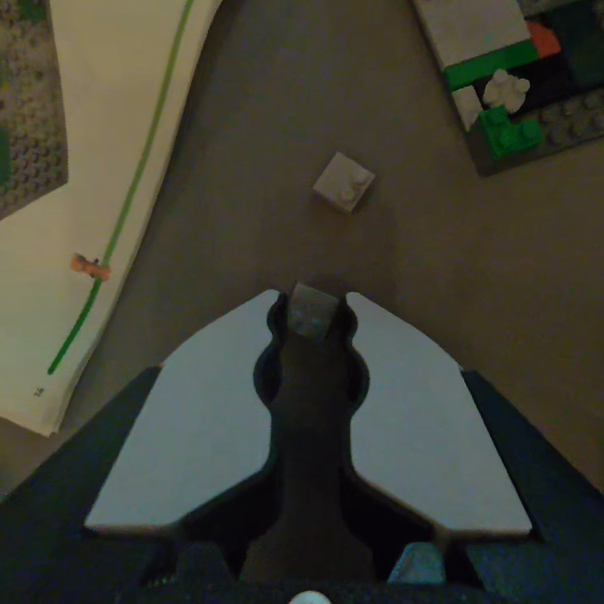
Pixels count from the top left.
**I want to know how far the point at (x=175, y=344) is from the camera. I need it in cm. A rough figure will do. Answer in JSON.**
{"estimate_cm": 15}

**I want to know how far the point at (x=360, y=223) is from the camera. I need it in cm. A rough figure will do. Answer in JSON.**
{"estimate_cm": 15}

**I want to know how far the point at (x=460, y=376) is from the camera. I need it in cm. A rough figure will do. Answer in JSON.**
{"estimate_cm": 9}

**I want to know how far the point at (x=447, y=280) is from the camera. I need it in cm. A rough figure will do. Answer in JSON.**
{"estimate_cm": 15}

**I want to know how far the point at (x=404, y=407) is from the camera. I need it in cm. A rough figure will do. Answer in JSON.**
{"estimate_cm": 8}

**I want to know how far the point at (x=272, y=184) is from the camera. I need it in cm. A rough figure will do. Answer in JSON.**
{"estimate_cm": 16}

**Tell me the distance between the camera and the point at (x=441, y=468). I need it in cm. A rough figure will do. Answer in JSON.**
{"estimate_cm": 7}

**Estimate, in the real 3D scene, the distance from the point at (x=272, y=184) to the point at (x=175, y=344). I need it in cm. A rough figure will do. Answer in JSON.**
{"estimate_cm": 7}

